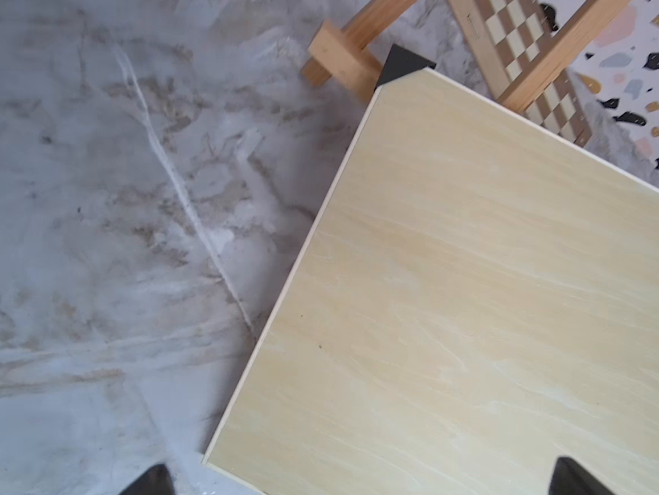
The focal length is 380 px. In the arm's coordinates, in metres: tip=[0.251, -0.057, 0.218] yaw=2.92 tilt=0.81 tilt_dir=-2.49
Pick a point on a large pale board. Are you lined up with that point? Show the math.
Large pale board: at (516, 312)
Going straight down, the gripper lands at: (199, 368)
Error right in the picture ≈ 0.164 m
Error up in the picture ≈ 0.036 m
Picture right, in the arm's axes = (cos(yaw), sin(yaw)) = (cos(2.92), sin(2.92)) = (-0.976, 0.220)
Picture up, in the arm's axes = (-sin(yaw), cos(yaw)) = (-0.220, -0.976)
Move = error right × picture right + error up × picture up = 0.164 × (-0.976, 0.220) + 0.036 × (-0.220, -0.976) = (-0.168, 0.001) m
New position = tip + move = (0.251, -0.057) + (-0.168, 0.001) = (0.083, -0.056) m
Distance to move = √((-0.168)² + 0.001²) = 0.168 m
Lined up (within 0.02 m)? 0.168 ≥ 0.02, so no
